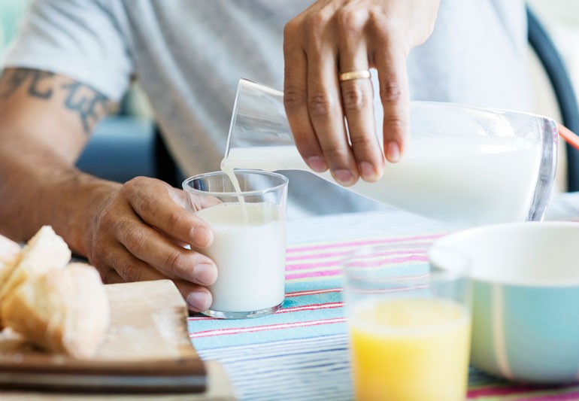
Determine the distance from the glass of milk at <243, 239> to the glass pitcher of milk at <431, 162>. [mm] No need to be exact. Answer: 143
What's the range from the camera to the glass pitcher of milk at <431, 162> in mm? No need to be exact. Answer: 746
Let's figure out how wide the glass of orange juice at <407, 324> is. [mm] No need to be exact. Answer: 62
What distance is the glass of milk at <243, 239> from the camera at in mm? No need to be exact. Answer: 696
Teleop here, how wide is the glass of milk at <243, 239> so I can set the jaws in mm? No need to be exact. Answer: 60
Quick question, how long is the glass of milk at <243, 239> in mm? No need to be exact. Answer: 93
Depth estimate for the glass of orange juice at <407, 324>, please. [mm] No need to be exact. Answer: 560
